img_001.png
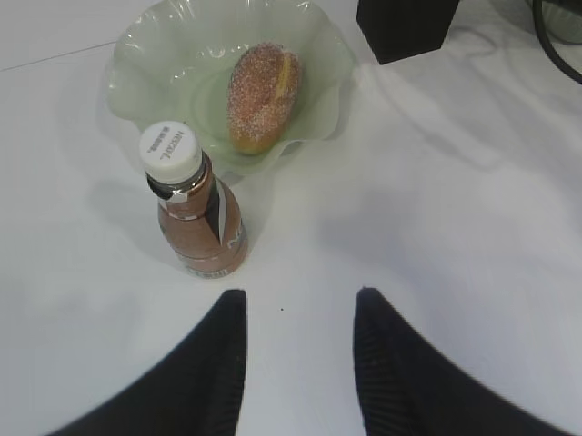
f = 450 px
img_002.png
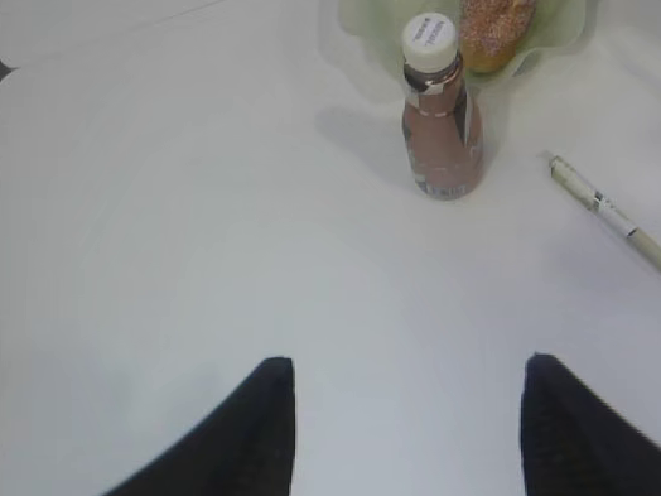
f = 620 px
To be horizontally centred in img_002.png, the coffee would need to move left.
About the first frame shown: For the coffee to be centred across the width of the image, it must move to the right.
